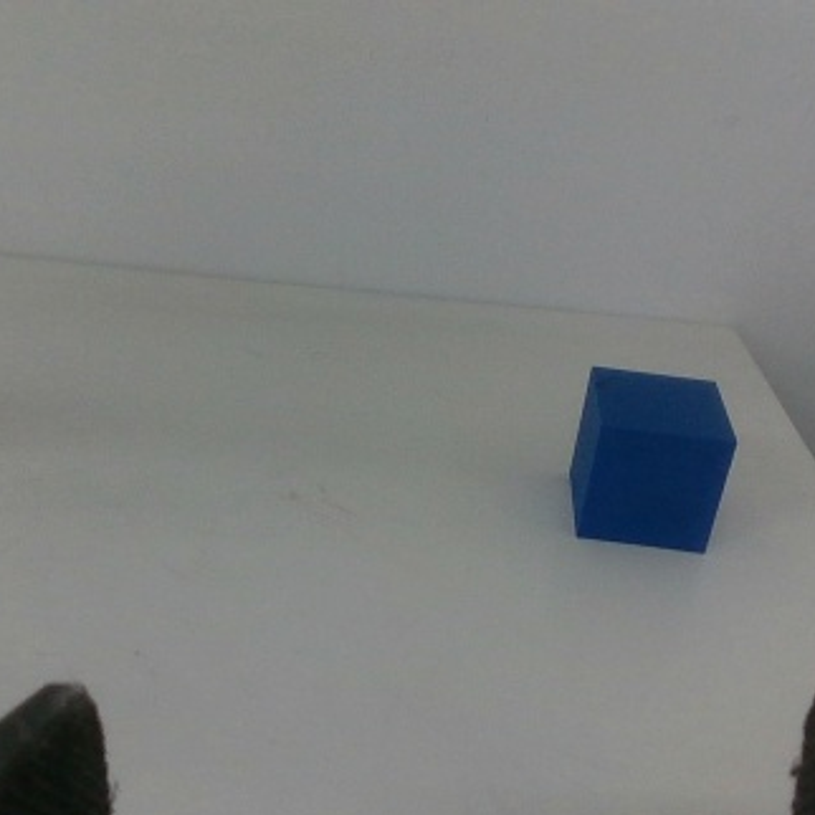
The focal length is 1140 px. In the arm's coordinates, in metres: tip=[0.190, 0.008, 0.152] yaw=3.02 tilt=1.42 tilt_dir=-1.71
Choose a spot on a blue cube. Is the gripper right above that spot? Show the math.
Blue cube: pixel (646, 456)
Where the gripper would land: below the picture
Error right in the picture ≈ 0.102 m
Error up in the picture ≈ 0.289 m
Picture right, in the arm's axes = (cos(yaw), sin(yaw)) = (cos(3.02), sin(3.02)) = (-0.993, 0.121)
Picture up, in the arm's axes = (-sin(yaw), cos(yaw)) = (-0.121, -0.993)
Move = error right × picture right + error up × picture up = 0.102 × (-0.993, 0.121) + 0.289 × (-0.121, -0.993) = (-0.136, -0.275) m
New position = tip + move = (0.190, 0.008) + (-0.136, -0.275) = (0.054, -0.267) m
Distance to move = √((-0.136)² + (-0.275)²) = 0.307 m
Lined up (within 0.02 m)? 0.307 ≥ 0.02, so no
